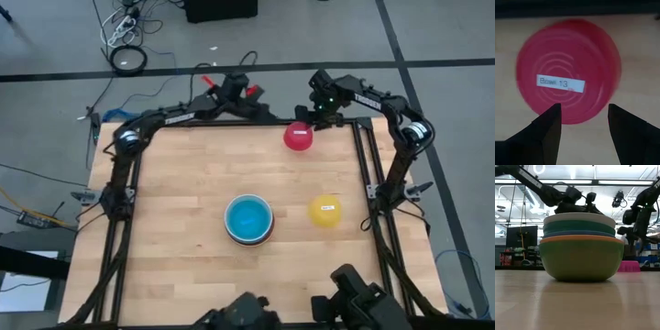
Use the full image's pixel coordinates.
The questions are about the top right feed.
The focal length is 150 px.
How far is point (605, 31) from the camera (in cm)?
15.8
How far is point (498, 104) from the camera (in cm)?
24.1
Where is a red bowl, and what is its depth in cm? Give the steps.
Position in the image: (568, 82)
Edges: (524, 43), (610, 96)
Apparent size = √((610 - 524)² + (96 - 43)²) = 101 px
Real size ≈ 9.5 cm
Depth = focal length · real size / apparent size = 150 · 9.5 / 101 = 14.1 cm
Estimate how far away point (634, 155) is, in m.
0.067
